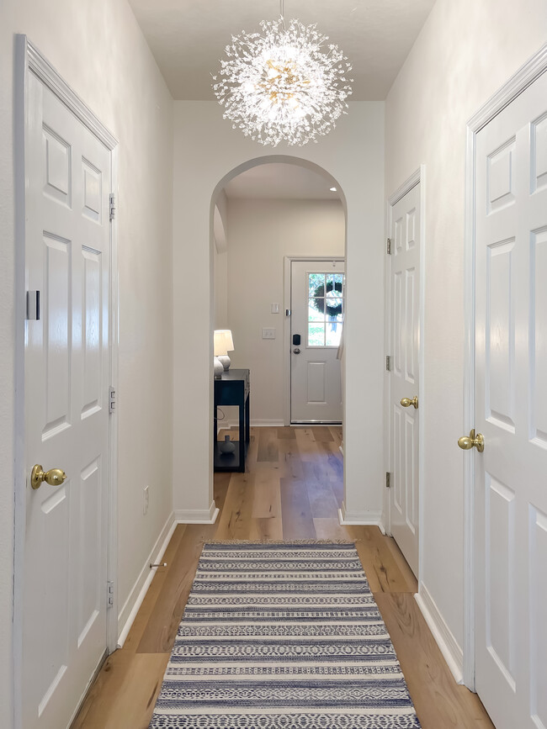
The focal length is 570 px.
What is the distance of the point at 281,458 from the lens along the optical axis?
17.8 feet

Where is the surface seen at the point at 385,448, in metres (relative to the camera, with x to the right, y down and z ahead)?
(0.71, 0.53, 3.57)

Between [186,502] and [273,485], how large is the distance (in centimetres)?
100

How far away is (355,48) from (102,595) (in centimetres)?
279

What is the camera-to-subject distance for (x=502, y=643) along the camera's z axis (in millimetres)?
1717

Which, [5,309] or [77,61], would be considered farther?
[77,61]

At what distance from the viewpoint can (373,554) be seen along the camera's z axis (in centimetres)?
319

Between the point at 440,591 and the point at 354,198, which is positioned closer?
the point at 440,591

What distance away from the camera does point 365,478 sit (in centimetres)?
366

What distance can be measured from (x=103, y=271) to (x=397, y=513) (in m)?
2.12

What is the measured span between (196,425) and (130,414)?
46.3 inches

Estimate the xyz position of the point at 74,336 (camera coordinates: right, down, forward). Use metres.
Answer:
(-0.63, -0.09, 1.79)

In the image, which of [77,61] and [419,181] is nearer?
[77,61]

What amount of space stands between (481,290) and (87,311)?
52.3 inches

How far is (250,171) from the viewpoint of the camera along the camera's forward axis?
5691mm

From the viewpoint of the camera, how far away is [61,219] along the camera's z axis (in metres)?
1.67

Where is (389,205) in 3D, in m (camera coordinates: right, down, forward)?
(0.70, -0.96, 3.43)

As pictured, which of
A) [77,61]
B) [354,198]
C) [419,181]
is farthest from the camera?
[354,198]

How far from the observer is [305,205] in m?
6.99

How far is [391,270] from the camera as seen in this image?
3.40 m

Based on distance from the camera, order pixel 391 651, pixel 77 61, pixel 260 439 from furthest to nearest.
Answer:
pixel 260 439 → pixel 391 651 → pixel 77 61

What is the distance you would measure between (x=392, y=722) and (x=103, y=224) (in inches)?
77.0

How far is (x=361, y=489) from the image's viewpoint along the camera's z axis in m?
3.66
